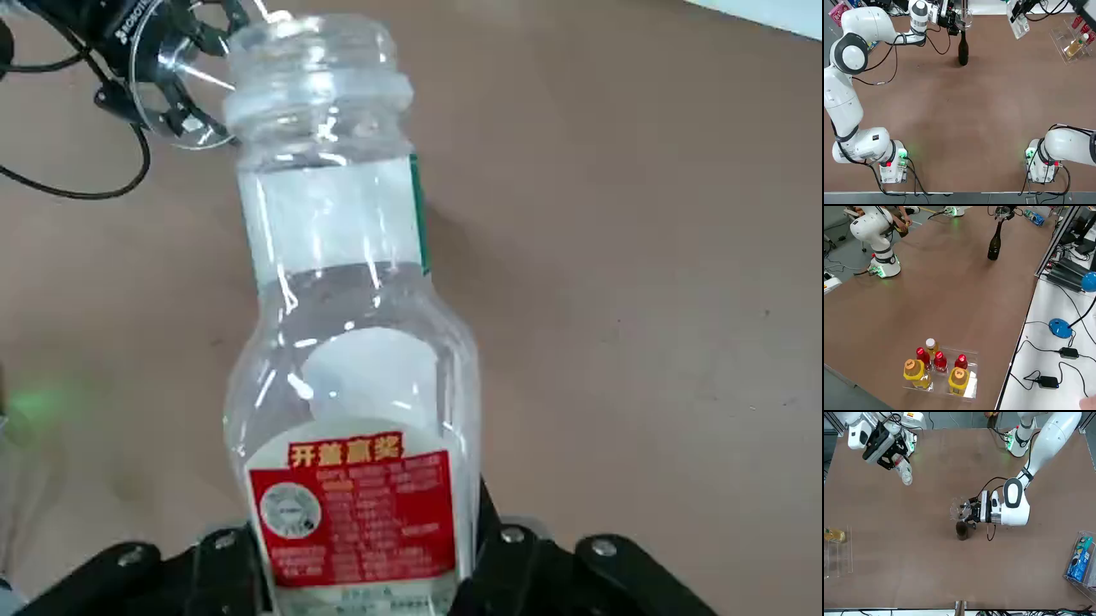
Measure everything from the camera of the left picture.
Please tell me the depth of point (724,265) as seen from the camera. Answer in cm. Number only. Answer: 56.5
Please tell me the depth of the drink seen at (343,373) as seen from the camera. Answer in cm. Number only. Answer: 10.2
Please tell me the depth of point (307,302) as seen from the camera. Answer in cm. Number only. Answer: 10.6
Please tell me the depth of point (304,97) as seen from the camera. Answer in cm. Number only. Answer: 10.1
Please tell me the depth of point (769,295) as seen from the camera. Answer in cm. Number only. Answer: 55.0
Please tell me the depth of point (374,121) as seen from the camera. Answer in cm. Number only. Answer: 10.4
